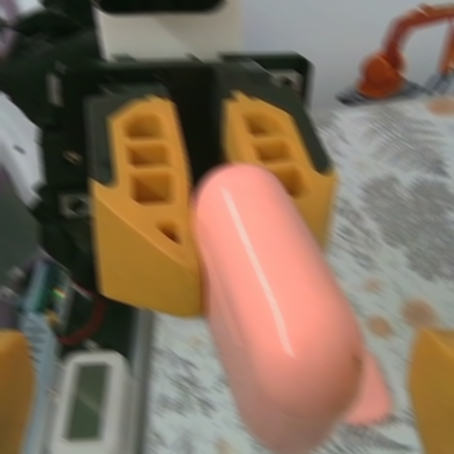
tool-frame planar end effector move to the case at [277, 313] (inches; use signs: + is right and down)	(+0.4, -0.2)
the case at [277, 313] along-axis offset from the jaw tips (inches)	0.2
